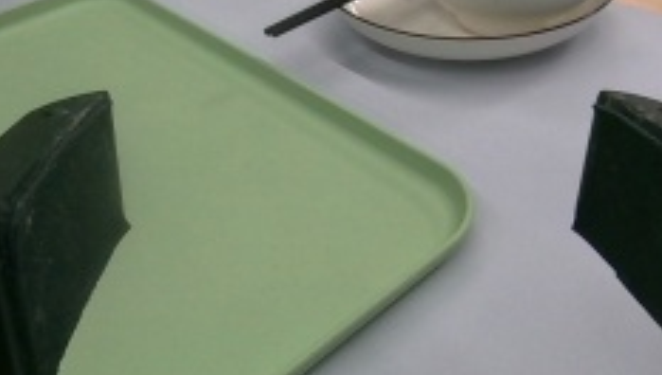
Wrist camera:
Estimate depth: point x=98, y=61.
39.2 centimeters.
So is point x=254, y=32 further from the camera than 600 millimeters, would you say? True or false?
False.
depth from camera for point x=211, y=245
26.2 centimeters.
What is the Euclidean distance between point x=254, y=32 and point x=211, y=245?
20.1 centimeters.
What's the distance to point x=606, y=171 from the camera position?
9.8 centimeters.
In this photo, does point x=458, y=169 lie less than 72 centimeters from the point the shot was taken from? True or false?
True.
